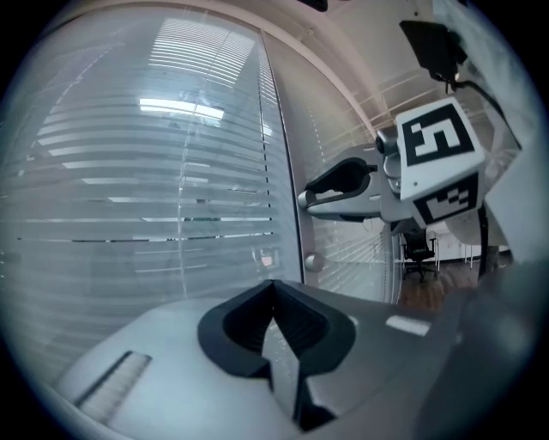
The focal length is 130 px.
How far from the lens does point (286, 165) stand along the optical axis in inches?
8.24

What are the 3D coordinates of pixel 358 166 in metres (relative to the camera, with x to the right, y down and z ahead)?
(0.104, -0.065, 0.136)

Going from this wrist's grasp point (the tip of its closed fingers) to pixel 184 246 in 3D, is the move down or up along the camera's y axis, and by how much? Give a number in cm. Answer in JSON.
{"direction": "up", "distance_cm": 2.6}

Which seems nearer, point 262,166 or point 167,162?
point 167,162

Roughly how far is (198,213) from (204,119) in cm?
13.6

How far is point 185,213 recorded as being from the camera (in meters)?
0.121

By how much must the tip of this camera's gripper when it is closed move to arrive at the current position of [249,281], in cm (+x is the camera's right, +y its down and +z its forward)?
(-3.7, 2.3, 3.7)

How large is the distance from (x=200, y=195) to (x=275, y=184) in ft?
0.351

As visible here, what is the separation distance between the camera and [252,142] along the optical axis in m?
0.181

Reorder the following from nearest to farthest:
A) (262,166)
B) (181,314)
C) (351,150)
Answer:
(181,314), (351,150), (262,166)

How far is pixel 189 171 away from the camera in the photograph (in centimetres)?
12.7

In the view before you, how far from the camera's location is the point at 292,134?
219 mm

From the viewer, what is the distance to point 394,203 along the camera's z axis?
0.098 metres

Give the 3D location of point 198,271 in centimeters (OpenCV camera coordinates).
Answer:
(-7.8, 5.5, 11.9)

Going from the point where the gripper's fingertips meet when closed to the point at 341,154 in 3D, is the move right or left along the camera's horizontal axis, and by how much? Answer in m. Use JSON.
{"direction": "right", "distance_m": 0.086}

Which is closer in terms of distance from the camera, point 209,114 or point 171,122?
point 171,122

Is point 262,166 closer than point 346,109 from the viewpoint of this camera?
Yes

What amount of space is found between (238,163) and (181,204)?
3.50 inches

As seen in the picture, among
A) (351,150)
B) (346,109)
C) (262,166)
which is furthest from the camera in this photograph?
(346,109)

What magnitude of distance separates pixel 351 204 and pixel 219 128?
7.77 inches

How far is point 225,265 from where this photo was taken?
136 mm

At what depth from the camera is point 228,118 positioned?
164 millimetres

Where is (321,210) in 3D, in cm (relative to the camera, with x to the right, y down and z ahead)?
(5.9, -1.1, 15.4)

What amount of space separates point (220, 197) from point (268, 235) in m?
0.079

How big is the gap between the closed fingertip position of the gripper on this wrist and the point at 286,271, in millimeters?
70

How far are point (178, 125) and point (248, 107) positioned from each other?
12.6 centimetres

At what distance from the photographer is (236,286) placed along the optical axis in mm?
138
